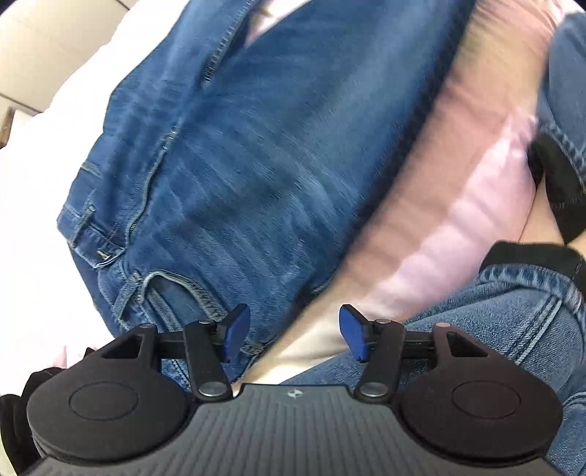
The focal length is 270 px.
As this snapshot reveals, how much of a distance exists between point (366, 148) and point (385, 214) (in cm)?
5.3

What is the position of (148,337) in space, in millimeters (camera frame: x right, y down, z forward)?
(-51, 32, 82)

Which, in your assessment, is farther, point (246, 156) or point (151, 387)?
point (246, 156)

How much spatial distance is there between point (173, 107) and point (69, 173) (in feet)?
0.929

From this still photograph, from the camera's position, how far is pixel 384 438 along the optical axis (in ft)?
0.144

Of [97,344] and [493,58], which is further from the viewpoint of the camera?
[97,344]

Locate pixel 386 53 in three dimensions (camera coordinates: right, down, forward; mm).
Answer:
(83, -172, 191)

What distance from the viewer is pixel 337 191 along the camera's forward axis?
0.199 m

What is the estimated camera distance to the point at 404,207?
0.199 meters

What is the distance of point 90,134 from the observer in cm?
35.3

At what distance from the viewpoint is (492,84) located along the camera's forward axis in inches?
6.78

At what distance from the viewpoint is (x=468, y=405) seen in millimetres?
47

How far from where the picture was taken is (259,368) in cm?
21.6

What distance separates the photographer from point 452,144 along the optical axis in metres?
0.188

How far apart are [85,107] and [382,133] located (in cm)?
58.3

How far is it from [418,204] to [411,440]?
185mm

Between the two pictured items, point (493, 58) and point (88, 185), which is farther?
point (88, 185)

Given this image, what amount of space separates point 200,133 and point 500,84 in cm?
30.0

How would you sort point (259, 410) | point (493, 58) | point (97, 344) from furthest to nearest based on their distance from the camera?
point (97, 344) > point (493, 58) > point (259, 410)

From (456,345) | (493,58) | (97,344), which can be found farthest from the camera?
(97,344)

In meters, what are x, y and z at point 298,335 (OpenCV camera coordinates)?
(0.003, 0.072, 0.211)

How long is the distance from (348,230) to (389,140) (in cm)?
8.0

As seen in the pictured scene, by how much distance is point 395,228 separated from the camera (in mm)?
200
